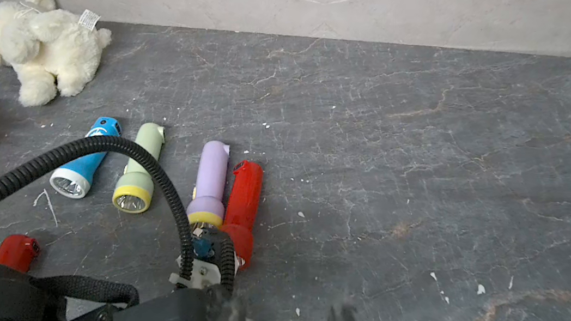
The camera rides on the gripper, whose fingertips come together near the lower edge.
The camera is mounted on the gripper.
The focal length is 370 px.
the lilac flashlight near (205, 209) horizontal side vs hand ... left
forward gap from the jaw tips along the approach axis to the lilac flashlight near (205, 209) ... 27.1 cm
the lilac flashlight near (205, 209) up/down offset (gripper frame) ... down: 19.8 cm
